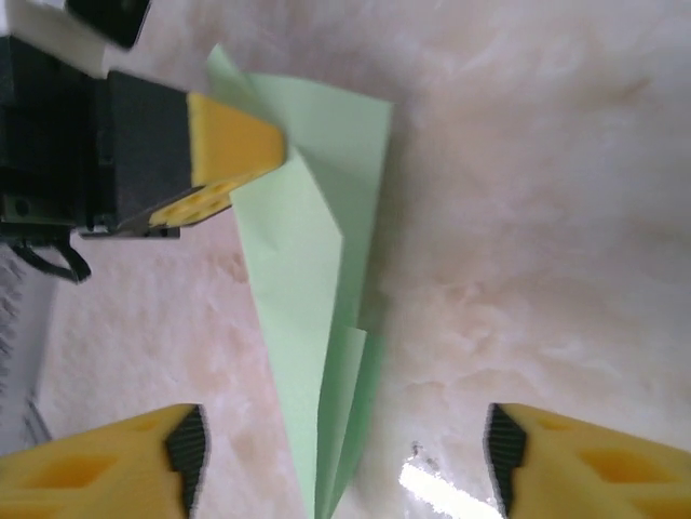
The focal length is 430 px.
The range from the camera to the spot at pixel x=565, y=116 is 0.152 metres.
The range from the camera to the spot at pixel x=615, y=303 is 0.134 metres.
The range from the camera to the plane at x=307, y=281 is 0.168 metres.
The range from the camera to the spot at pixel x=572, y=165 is 0.148 metres.
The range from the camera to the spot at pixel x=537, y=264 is 0.153 metres.
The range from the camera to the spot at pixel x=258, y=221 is 0.178 metres.
